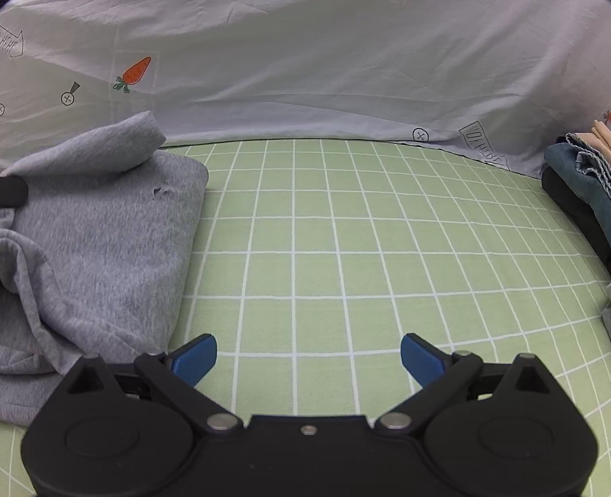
<question>Report the depth value at the spot at (217, 304).</question>
<answer>roughly 21.0cm</answer>
<question>Tell me if the spot at (314, 390) is nearer to the camera than 30cm. Return a boolean.</question>
<answer>true</answer>
<question>Where along the depth axis is the spot at (307, 183), counting from the camera?</question>
<answer>roughly 32.8cm</answer>
<question>Estimate the real-world distance between the spot at (314, 390) and the spot at (332, 242).</question>
<answer>roughly 13.3cm</answer>
